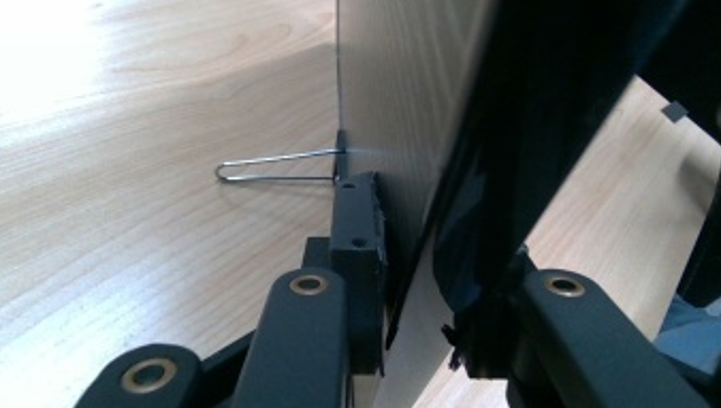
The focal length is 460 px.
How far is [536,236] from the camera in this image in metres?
0.33

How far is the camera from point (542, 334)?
0.226 ft

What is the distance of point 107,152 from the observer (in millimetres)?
246

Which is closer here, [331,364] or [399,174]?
[331,364]

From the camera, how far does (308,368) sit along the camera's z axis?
0.06 m

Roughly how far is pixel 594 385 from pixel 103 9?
0.35m

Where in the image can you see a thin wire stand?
(276, 169)

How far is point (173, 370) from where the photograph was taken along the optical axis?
0.197ft

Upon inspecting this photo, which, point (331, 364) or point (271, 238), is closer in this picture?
point (331, 364)

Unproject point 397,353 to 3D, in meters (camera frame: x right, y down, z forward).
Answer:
(0.008, 0.031, 0.096)

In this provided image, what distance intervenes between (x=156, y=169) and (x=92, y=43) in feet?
0.33

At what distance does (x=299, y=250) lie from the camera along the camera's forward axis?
25.5cm

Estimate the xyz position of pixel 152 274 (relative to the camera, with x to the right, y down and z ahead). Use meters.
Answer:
(-0.099, 0.034, 0.219)

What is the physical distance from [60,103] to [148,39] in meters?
0.08

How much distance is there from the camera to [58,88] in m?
0.26

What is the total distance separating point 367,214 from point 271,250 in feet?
0.53

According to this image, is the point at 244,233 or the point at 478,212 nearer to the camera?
the point at 478,212

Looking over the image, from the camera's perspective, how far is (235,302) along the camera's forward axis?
226mm
